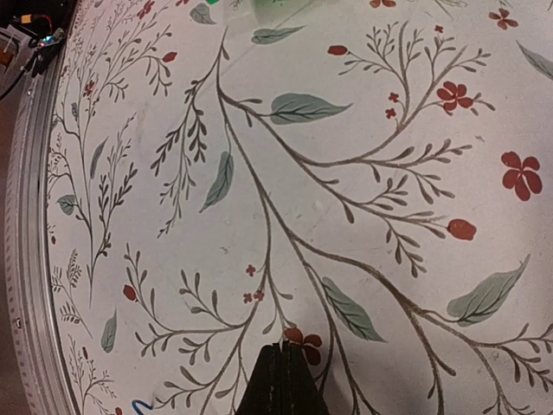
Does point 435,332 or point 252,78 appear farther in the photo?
point 252,78

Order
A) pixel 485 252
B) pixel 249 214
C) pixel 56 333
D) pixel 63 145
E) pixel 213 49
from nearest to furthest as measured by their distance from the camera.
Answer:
pixel 485 252 → pixel 249 214 → pixel 213 49 → pixel 56 333 → pixel 63 145

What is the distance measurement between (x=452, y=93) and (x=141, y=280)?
15.5cm

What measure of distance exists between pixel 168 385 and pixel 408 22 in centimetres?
19.2

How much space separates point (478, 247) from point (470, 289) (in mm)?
14

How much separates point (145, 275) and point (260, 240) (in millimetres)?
64

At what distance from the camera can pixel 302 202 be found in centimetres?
10.4

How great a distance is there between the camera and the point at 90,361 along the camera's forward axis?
5.61 inches

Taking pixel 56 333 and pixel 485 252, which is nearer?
pixel 485 252

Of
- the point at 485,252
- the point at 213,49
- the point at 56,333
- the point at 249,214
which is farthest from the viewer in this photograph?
the point at 56,333

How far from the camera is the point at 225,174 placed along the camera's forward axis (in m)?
0.119

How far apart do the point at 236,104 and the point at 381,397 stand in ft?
0.419

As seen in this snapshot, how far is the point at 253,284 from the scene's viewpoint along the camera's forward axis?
4.18 inches

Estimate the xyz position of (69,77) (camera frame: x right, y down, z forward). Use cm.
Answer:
(-19.9, -12.4, 21.7)

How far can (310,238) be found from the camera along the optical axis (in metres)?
0.100

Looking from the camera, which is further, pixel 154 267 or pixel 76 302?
pixel 76 302

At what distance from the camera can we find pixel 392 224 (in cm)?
9.0

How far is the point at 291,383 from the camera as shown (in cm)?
6.9

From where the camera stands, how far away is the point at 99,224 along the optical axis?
0.498ft

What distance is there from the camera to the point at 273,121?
0.373 ft

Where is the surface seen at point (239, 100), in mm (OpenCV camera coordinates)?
(-16, -47, 122)

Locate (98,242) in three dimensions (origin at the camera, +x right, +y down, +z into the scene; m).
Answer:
(-0.104, 0.020, 0.150)
